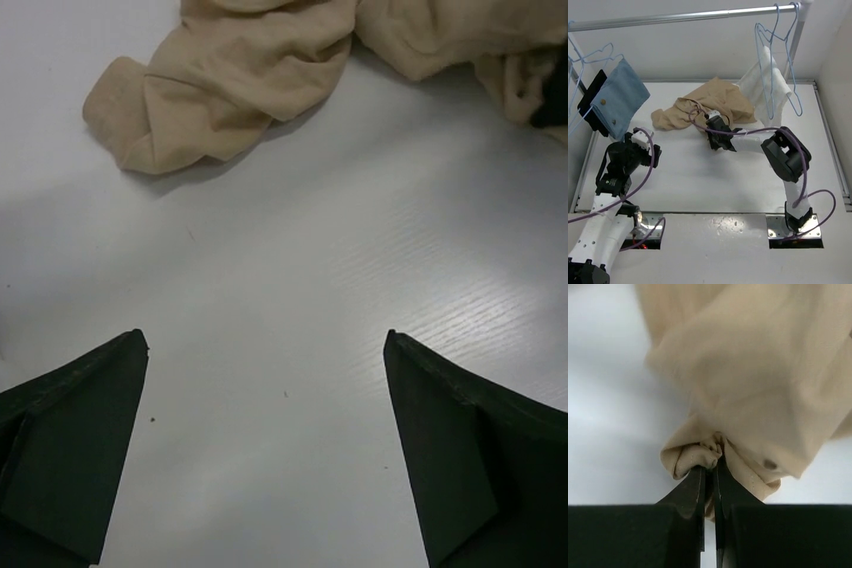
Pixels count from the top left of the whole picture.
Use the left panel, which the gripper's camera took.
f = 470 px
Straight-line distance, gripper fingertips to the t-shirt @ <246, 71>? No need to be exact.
The t-shirt @ <246, 71> is 27 centimeters away.
